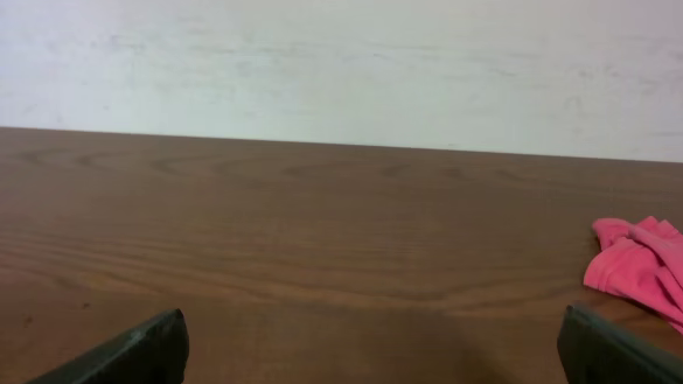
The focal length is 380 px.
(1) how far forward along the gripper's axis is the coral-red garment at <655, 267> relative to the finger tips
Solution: 8.3 in
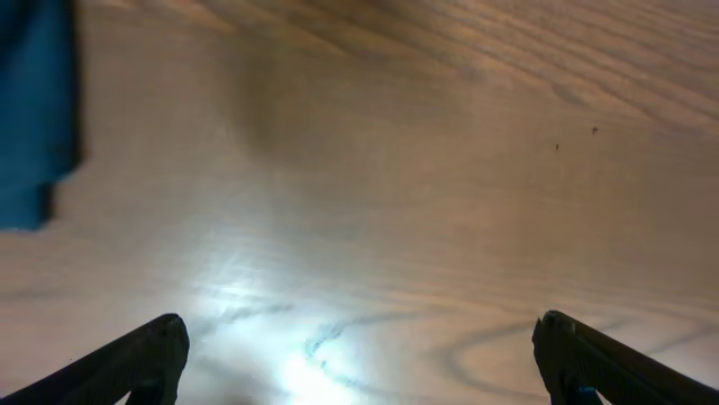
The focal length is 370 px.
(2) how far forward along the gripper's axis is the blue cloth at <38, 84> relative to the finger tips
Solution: 5.7 in
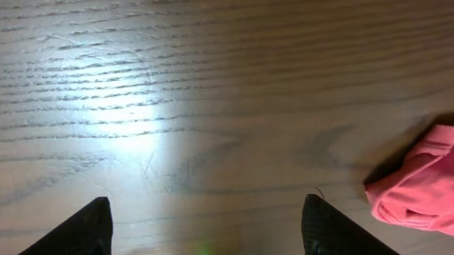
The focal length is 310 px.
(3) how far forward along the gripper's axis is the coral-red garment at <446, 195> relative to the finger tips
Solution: 4.2 in
